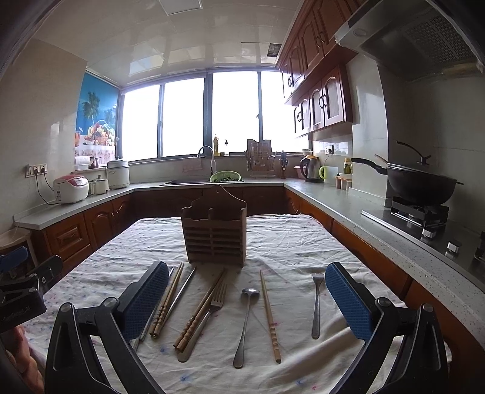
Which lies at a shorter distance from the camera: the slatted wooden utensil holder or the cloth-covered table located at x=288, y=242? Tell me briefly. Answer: Should be the slatted wooden utensil holder.
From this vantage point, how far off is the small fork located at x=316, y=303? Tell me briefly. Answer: Roughly 0.285m.
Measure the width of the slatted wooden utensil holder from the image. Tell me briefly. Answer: Approximately 0.151m.
